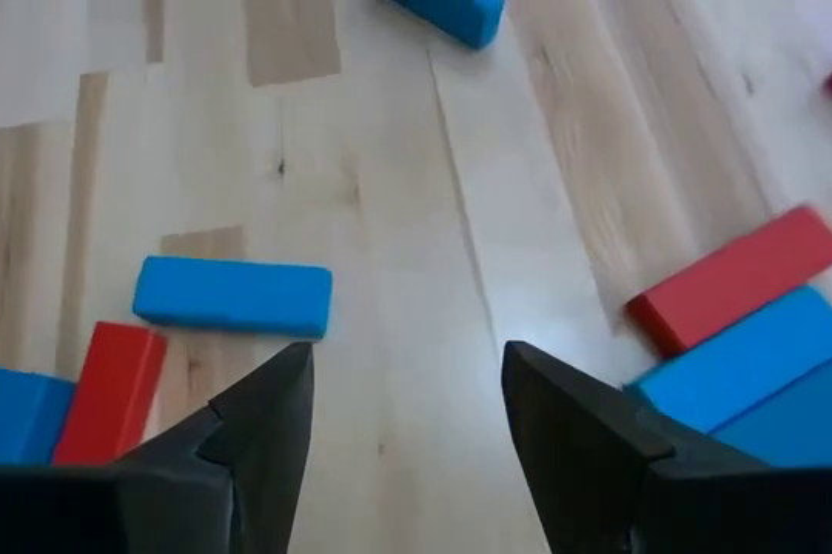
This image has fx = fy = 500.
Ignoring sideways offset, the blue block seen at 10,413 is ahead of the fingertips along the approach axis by 4.6 cm.
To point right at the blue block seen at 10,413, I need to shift 12.9 cm left and 4.6 cm down.
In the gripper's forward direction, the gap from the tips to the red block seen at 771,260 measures 7.7 cm.
